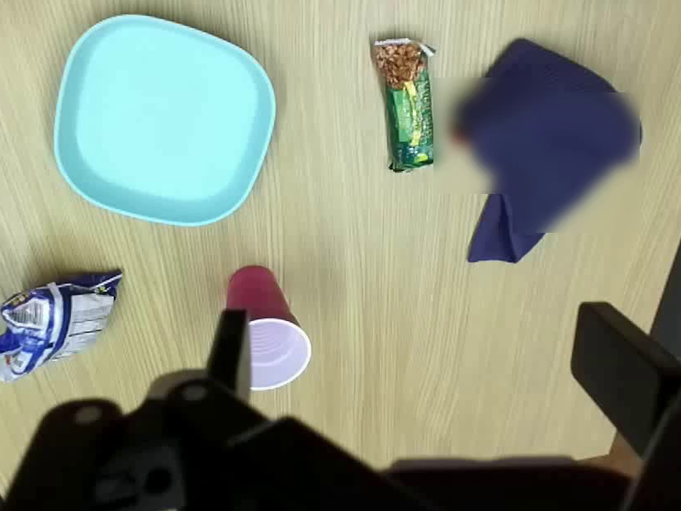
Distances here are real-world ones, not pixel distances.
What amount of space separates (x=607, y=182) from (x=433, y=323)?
0.852 ft

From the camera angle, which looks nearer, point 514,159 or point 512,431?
point 514,159

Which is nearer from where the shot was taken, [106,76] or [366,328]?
[106,76]

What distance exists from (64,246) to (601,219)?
24.09 inches

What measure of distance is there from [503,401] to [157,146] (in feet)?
2.002

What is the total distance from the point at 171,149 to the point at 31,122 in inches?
4.96

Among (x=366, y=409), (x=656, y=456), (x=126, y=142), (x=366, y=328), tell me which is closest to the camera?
(x=656, y=456)

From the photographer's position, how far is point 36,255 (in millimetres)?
601

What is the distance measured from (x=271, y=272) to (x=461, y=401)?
1.199ft

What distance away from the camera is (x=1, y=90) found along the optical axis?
512 millimetres

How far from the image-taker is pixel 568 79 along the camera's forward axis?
58.3 centimetres

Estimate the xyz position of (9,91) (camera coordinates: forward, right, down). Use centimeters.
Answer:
(51.4, -29.2, -14.5)

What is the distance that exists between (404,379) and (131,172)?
17.75 inches

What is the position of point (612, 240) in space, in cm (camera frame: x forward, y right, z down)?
(76.8, 33.3, -1.8)

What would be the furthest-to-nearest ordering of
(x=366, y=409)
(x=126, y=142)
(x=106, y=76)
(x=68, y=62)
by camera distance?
(x=366, y=409) → (x=126, y=142) → (x=106, y=76) → (x=68, y=62)

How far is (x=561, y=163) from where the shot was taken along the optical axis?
2.081ft

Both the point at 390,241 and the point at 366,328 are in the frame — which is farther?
the point at 366,328

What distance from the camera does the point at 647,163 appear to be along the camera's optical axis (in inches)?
28.15

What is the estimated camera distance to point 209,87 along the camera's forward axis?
21.74 inches

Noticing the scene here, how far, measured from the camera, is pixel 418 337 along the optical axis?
783 millimetres

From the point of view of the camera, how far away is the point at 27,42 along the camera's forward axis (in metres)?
0.498

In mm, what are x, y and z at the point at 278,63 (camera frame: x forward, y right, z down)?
(558, -58, -178)

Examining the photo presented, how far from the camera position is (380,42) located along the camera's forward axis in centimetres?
55.8
